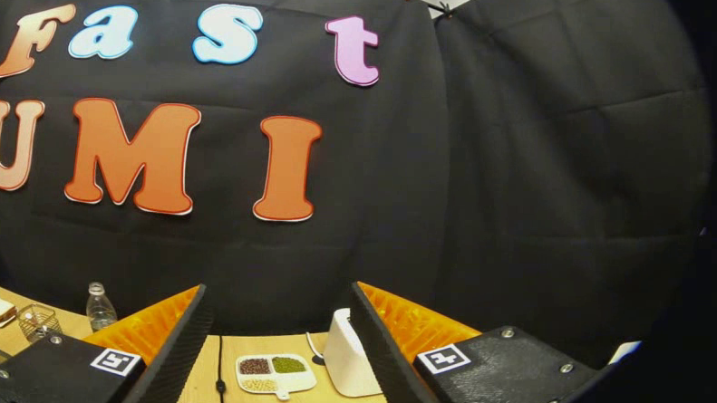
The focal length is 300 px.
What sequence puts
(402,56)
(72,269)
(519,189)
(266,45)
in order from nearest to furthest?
1. (72,269)
2. (266,45)
3. (519,189)
4. (402,56)

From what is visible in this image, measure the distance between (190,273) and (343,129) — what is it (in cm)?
58.8

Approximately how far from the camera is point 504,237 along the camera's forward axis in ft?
2.645

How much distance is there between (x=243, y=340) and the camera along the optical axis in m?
0.600

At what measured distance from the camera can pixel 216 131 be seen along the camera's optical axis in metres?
0.610

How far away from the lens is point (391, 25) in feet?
2.853

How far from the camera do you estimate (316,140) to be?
29.26 inches

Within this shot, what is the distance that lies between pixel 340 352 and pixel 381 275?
0.395 m

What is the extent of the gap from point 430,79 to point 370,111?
31.8 centimetres

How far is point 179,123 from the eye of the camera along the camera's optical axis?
1.846 ft

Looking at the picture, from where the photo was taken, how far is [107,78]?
17.88 inches

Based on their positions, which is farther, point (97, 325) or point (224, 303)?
point (224, 303)

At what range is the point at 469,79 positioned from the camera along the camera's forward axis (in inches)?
35.99

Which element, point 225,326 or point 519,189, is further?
point 519,189

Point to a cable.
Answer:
[219, 381]

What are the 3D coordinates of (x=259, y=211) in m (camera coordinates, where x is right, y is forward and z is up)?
(-0.239, 0.679, -0.031)

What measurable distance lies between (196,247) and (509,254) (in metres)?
0.865

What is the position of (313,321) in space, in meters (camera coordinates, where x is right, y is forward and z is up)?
(-0.106, 0.768, -0.397)
